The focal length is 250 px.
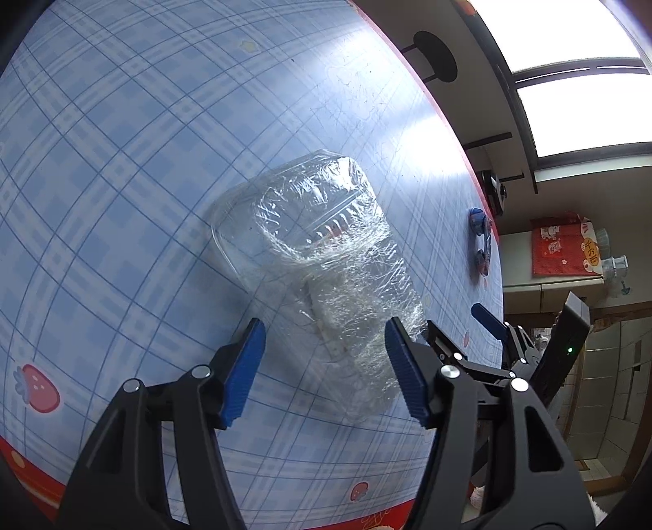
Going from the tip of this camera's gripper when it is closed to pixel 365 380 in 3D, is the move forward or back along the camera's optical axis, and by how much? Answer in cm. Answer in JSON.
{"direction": "forward", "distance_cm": 2.1}

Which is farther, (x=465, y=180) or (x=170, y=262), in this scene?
(x=465, y=180)

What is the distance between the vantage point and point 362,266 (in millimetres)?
138

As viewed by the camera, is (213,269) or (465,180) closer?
(213,269)

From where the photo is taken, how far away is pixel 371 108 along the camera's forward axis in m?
0.222

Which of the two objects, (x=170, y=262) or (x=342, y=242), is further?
(x=342, y=242)

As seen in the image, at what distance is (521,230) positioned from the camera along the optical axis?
5.117ft

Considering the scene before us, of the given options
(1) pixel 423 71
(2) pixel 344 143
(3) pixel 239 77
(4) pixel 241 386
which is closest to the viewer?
(4) pixel 241 386

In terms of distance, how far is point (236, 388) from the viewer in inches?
2.86

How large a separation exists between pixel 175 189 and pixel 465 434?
0.478ft

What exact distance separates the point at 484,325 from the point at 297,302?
242 millimetres

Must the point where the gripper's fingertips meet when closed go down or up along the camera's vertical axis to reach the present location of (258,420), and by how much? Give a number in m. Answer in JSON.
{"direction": "down", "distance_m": 0.056}

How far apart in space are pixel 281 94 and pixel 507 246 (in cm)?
190.3

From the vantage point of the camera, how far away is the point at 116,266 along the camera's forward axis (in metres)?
0.081

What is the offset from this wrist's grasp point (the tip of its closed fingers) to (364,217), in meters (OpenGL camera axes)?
(0.021, 0.060, -0.010)

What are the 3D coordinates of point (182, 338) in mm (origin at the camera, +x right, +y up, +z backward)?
(-67, -36, -99)

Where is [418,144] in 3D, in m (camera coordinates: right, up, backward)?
(0.119, 0.153, -0.286)

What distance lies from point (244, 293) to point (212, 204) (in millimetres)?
49

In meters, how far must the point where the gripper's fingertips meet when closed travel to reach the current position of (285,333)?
0.023

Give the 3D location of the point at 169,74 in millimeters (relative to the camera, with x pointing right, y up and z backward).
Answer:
(-93, 111, -94)

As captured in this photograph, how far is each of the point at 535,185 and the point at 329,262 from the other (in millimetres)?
1806

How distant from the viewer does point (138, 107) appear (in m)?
0.085

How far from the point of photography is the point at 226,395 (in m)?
0.066

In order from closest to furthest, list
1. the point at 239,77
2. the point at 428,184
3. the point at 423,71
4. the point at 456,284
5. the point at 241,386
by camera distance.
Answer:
the point at 241,386, the point at 239,77, the point at 428,184, the point at 456,284, the point at 423,71

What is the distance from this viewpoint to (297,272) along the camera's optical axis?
0.120 m

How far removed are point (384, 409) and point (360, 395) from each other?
0.095 feet

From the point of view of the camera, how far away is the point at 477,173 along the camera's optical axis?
43.48 inches
